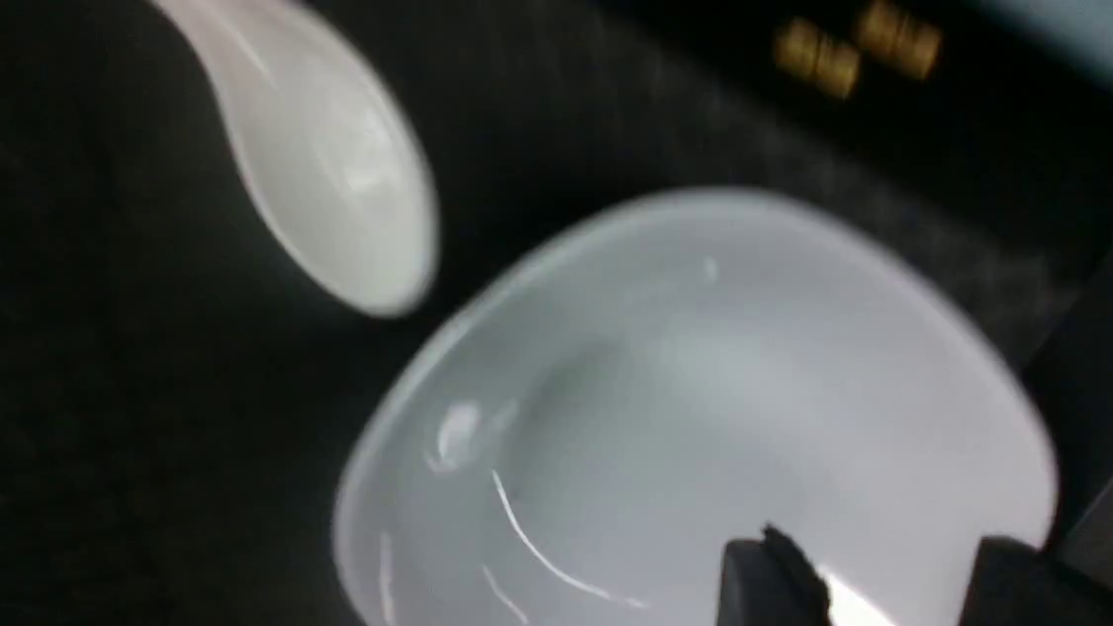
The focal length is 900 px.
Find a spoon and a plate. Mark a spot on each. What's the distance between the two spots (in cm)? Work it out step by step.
Spoon: at (325, 169), depth: about 18.1 cm
Plate: at (681, 416), depth: about 19.2 cm
Gap across the image: about 8.9 cm
Depth gap = 19.2 - 18.1 = 1.1 cm
Distance = sqrt(gap across the image^2 + depth gap^2) = sqrt(8.9^2 + 1.1^2) = 9.0 cm
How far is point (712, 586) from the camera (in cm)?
20.3
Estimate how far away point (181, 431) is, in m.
0.19
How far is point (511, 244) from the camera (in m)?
0.19
